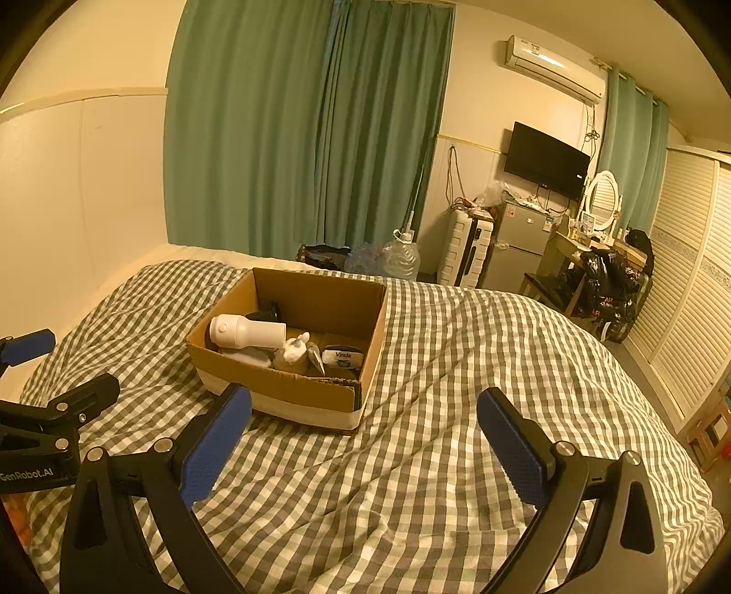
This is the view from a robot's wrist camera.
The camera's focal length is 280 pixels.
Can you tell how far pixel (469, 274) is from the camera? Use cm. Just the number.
190
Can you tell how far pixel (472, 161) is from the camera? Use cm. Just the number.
188
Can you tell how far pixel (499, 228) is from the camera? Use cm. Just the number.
173
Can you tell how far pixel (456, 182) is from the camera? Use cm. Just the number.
199
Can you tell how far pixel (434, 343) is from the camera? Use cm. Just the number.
42
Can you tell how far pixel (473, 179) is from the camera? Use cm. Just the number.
194
